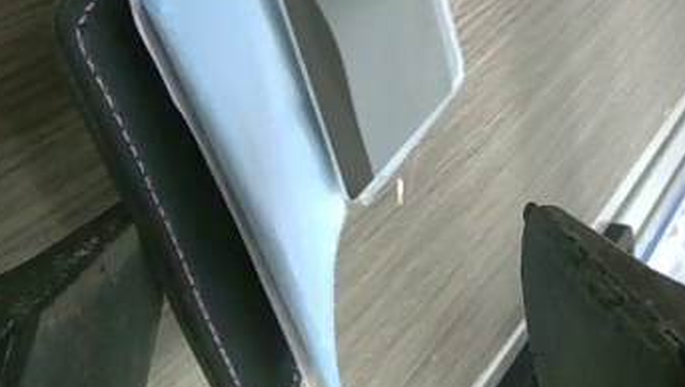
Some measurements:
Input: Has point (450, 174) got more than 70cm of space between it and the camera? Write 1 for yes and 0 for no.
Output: 0
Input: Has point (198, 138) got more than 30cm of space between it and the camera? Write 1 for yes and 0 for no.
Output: 0
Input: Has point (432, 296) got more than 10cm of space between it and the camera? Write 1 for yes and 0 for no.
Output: 1
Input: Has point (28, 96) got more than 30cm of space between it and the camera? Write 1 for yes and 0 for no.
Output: 0
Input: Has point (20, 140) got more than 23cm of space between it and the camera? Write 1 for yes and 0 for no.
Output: 0
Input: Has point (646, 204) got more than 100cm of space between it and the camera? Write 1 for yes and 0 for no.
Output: 0
